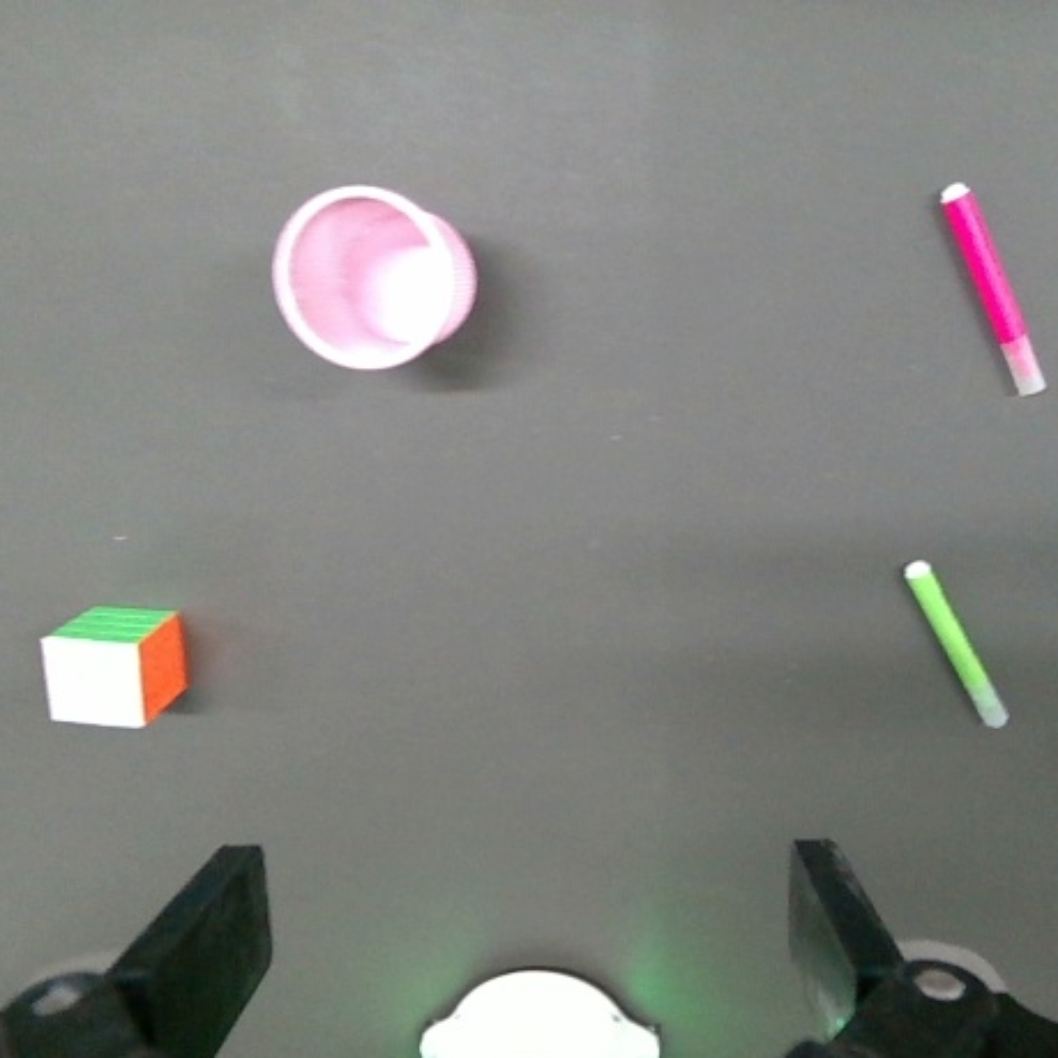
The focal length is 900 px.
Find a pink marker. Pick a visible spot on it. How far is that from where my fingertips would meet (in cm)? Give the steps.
Where the fingertips would meet: pixel (532, 900), depth ≈ 16.4 cm
Pink marker: pixel (957, 201), depth ≈ 51.1 cm
Forward = object depth − fingertip depth = 51.1 − 16.4 = 34.7 cm
Right of the fingertips ≈ 22.3 cm
Down from the fingertips ≈ -27.0 cm
Straight-line distance = √(forward² + right² + down²) = √(34.7² + 22.3² + (-27.0)²) = 49.3 cm
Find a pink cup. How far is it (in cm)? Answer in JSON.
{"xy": [374, 275], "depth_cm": 54.4}
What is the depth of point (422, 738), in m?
0.64
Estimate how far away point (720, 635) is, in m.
0.61
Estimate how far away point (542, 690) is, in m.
0.63
